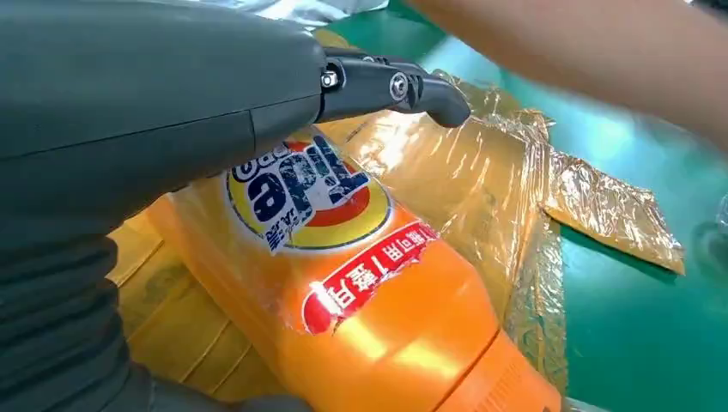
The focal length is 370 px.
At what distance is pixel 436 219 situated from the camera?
25.4 centimetres

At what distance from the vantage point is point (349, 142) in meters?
0.292

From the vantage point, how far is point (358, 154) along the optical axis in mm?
284
